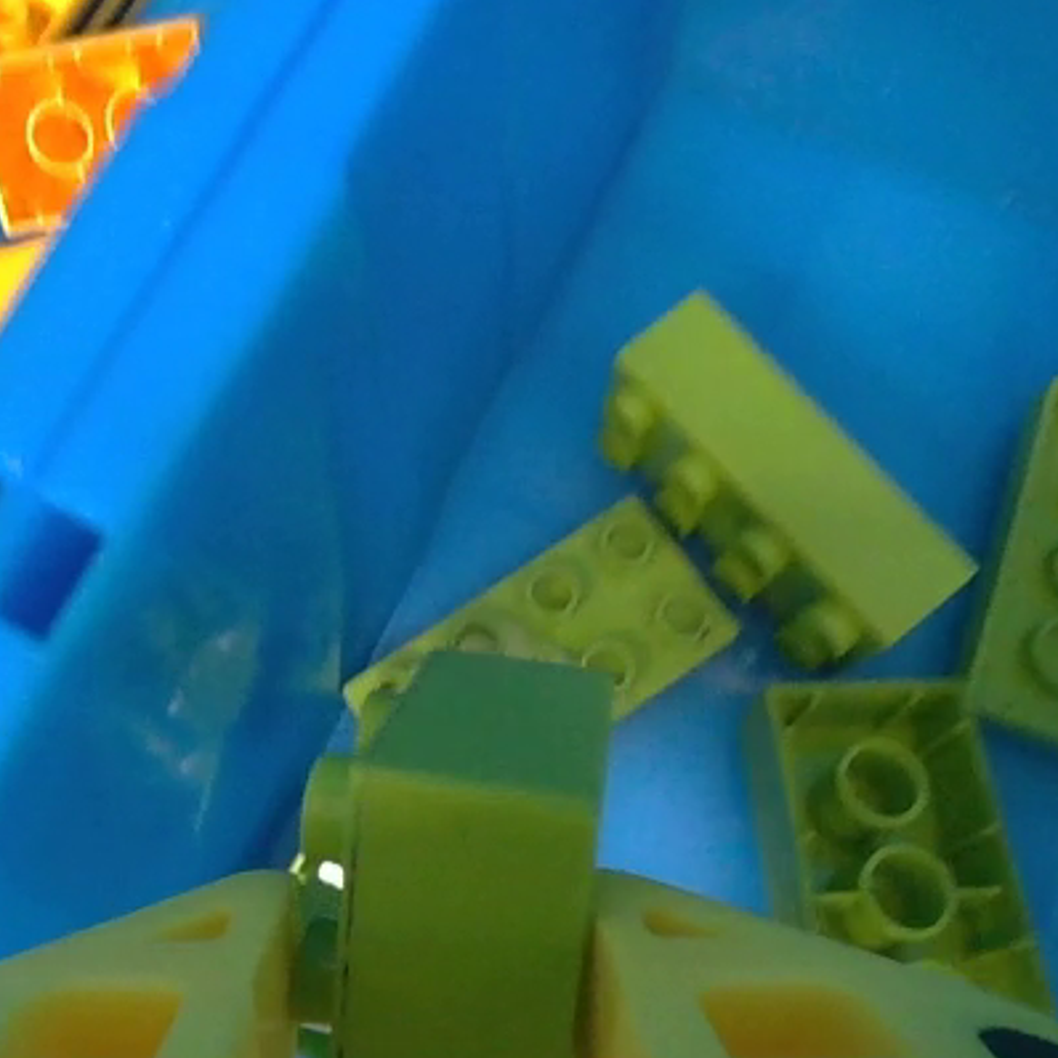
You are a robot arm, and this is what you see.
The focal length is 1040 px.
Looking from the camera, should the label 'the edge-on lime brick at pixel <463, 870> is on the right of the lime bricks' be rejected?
yes
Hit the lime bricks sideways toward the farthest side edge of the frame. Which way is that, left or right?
left
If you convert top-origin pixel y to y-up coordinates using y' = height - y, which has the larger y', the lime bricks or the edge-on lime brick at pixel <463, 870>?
the lime bricks
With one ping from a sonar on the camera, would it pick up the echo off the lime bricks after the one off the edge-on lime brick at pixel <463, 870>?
yes
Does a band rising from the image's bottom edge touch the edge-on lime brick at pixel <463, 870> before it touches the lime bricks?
yes
